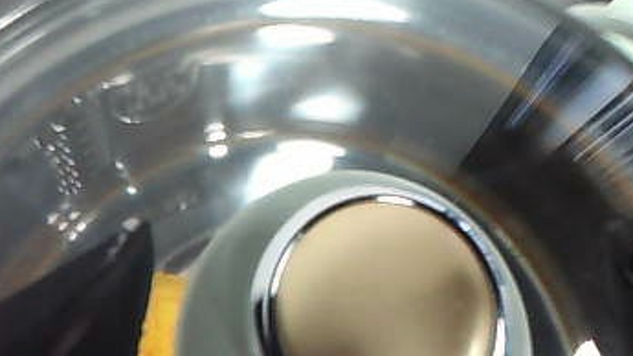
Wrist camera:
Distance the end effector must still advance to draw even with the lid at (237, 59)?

0.117 m

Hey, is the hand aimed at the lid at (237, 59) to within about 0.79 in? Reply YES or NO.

NO

